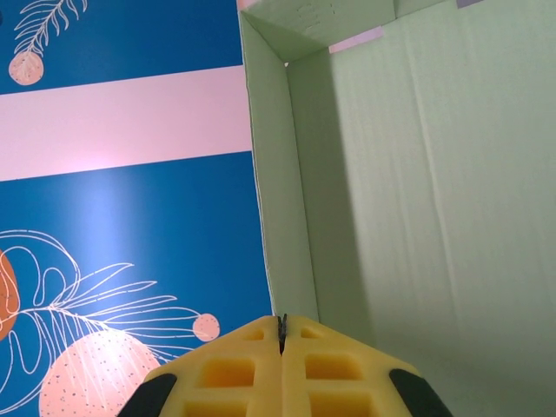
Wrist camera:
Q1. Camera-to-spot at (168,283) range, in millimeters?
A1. Approx. 457 mm

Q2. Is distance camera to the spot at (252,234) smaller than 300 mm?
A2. Nope

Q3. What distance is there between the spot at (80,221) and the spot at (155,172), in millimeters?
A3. Approx. 123 mm

